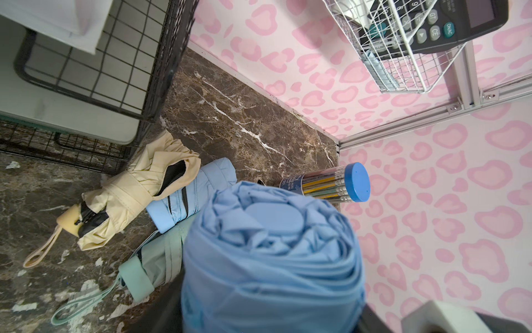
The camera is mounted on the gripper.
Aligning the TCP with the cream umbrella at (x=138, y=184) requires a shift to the left.
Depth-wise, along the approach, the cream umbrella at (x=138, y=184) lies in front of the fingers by 146 millimetres.
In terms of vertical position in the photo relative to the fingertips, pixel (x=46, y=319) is further down.
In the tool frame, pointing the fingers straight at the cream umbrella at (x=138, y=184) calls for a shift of 160 millimetres to the left and 43 millimetres down.
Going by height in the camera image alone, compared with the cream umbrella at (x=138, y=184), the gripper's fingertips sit lower.
